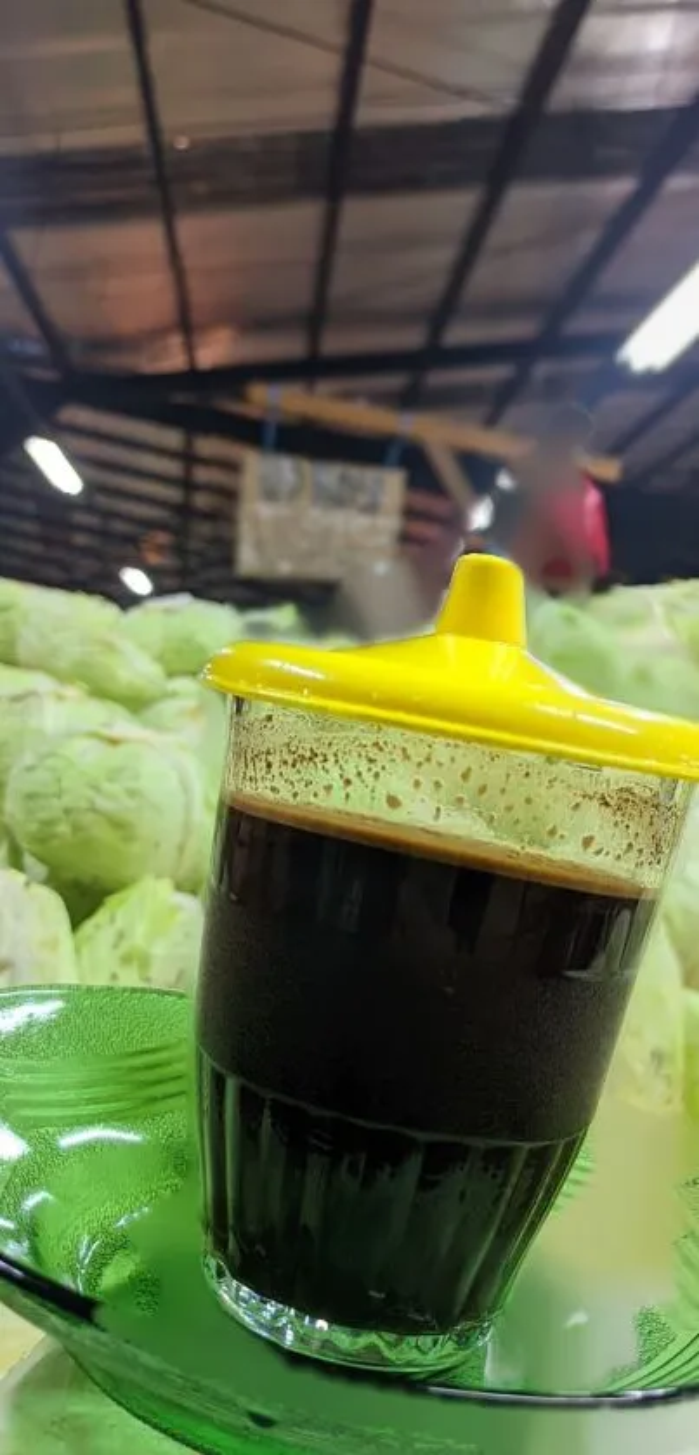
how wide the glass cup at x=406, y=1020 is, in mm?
67
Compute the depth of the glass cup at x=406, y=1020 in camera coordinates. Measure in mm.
310
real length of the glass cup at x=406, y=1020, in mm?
103
